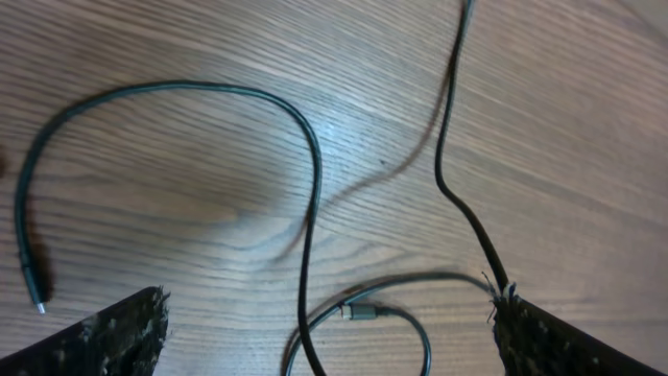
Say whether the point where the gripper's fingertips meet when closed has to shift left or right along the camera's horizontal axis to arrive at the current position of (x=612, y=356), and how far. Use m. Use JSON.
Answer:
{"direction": "right", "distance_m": 0.051}

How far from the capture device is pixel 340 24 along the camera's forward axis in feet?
0.72

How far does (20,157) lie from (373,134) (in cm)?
20.4

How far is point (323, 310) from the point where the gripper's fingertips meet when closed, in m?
0.17

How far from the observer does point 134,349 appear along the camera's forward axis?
0.267ft

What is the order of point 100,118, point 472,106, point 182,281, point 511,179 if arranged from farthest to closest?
point 511,179 > point 472,106 > point 182,281 > point 100,118

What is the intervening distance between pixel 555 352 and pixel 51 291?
245 millimetres

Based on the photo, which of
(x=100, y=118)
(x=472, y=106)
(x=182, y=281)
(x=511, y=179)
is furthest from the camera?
(x=511, y=179)

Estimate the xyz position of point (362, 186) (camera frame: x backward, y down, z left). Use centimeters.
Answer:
(-24.4, -0.2, -2.0)

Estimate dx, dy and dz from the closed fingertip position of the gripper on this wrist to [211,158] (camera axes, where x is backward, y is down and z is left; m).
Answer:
(-0.113, -0.052, 0.075)

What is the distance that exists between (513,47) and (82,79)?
0.29m

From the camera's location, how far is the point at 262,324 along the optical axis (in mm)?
238

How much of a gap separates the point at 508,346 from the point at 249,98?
18.3 cm

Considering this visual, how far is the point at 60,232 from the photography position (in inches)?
7.47

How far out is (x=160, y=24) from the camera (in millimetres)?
188

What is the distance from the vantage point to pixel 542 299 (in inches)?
12.75

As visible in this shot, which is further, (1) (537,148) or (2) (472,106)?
(1) (537,148)

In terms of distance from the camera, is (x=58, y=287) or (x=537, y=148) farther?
(x=537, y=148)

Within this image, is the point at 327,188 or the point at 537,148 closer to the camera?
the point at 327,188

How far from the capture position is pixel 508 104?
27.2cm

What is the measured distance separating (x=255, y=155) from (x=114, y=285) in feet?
0.38

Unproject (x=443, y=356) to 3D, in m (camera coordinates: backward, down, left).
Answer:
(-0.296, 0.148, -0.095)

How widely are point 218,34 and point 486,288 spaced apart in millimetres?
289

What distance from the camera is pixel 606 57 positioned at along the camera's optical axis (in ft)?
0.97

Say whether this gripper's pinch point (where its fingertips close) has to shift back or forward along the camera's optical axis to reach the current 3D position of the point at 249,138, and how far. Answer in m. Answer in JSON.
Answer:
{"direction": "forward", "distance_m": 0.118}

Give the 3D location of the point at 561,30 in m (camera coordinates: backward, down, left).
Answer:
(-0.275, -0.130, -0.186)

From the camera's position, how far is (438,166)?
26.0cm
